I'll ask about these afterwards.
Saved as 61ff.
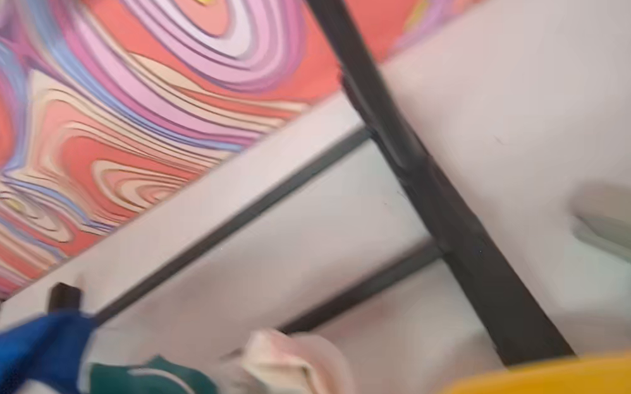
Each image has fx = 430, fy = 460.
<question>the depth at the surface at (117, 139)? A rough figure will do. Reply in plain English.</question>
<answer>About 62 cm.</answer>
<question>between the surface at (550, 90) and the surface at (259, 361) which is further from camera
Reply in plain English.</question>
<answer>The surface at (550, 90), I'd say.</answer>
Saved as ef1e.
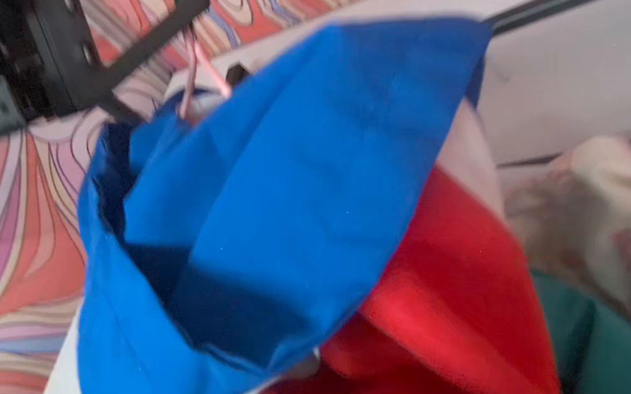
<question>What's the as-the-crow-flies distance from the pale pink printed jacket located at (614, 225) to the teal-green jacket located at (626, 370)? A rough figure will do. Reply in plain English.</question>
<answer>Estimated: 6 cm.</answer>
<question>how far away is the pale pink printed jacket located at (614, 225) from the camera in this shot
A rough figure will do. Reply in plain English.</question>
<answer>About 21 cm from the camera.</answer>
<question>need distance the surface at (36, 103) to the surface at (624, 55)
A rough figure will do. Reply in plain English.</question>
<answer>Just about 44 cm.</answer>
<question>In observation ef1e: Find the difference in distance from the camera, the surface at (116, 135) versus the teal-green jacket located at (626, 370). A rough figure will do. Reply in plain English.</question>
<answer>The gap is 3 cm.</answer>
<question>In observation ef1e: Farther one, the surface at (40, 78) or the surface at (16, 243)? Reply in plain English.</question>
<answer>The surface at (16, 243), it's more distant.</answer>
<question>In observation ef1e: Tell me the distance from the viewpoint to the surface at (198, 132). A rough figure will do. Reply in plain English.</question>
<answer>It's roughly 15 cm from the lens.</answer>
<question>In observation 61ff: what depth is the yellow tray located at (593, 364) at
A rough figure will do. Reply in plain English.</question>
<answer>It's roughly 25 cm from the lens.</answer>
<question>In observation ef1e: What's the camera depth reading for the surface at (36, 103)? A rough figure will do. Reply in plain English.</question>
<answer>Maybe 17 cm.</answer>
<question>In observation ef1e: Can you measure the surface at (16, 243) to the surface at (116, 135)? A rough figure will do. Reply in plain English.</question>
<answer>It comes to 64 cm.</answer>
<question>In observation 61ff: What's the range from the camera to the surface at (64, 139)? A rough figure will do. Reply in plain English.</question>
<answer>That's 61 cm.</answer>
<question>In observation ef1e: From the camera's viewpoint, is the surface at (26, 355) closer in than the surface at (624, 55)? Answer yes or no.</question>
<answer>No.</answer>
